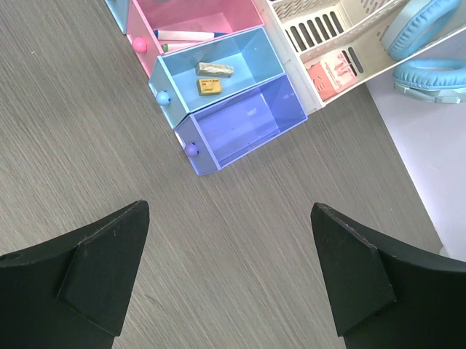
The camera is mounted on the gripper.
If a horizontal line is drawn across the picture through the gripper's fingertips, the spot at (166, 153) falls above it.
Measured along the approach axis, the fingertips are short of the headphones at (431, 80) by 11.6 inches.
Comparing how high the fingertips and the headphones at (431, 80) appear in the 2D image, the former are lower.
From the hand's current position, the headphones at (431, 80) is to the right.
